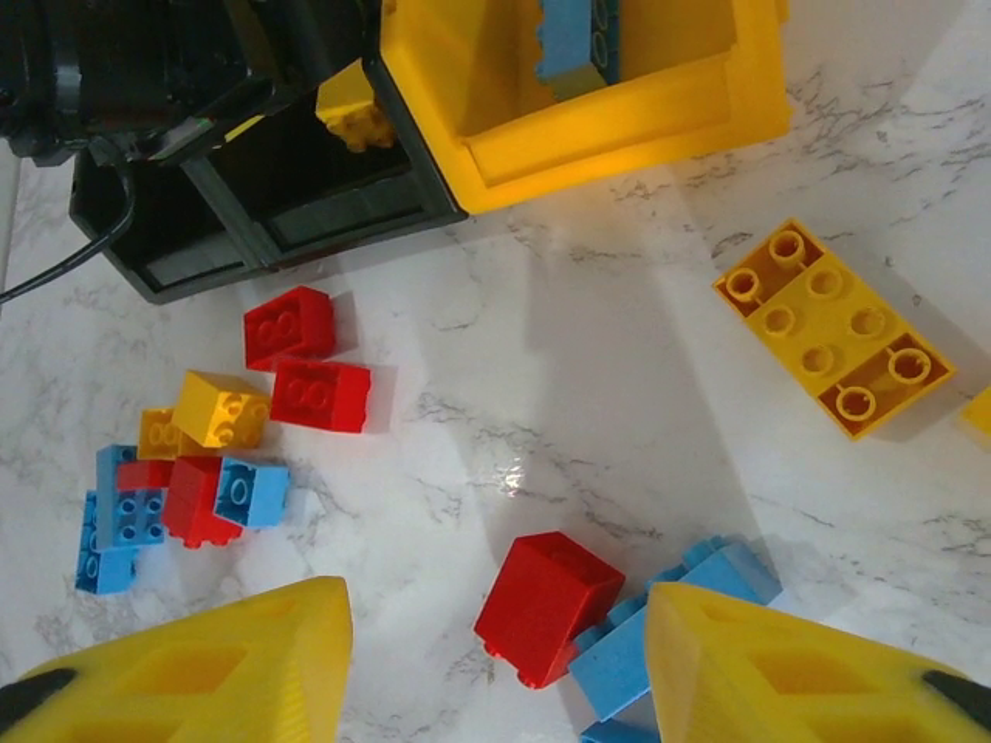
### Looking from the camera, on which side of the red lego near <555, 588> would you find the blue brick near <253, 488>, right or left?
(1) right (2) left
2

### After exchanging the positions of the yellow lego near <827, 325> and the blue brick near <253, 488>, would the camera see the blue brick near <253, 488> as the nearer of the two?
(1) yes (2) no
1

### Which direction, left or right, do you sweep the blue brick near <253, 488> to get it farther from the gripper, as the camera sees it?
(1) left (2) right
1

### Viewed upside down, would the yellow lego near <827, 325> look higher in the photo than the red lego near <555, 588>?
(1) no (2) yes
1

### If x runs from the photo's left edge rightward, is the yellow lego near <827, 325>'s x minus the red lego near <555, 588>'s x positive?
(1) no (2) yes
2

